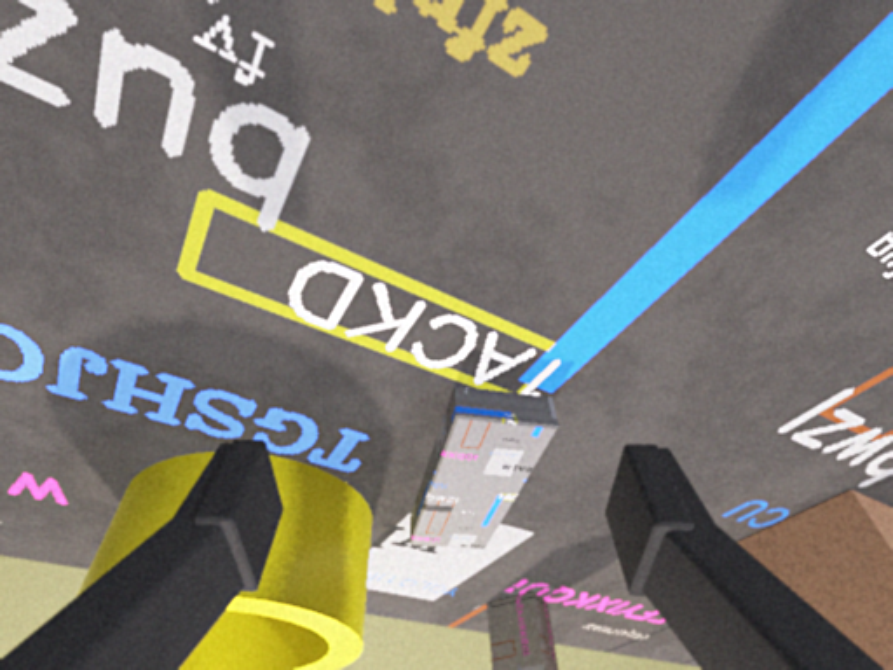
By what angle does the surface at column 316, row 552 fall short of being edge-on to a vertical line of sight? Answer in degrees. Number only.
0
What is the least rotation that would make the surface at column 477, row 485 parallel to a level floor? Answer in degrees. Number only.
0
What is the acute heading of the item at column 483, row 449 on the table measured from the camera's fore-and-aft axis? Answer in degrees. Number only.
14
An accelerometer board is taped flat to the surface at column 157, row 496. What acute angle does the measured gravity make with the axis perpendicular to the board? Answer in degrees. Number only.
90
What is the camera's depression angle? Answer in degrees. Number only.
46
